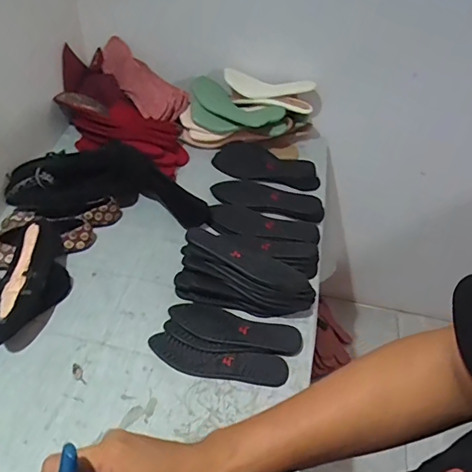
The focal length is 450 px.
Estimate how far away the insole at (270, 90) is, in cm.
109.8
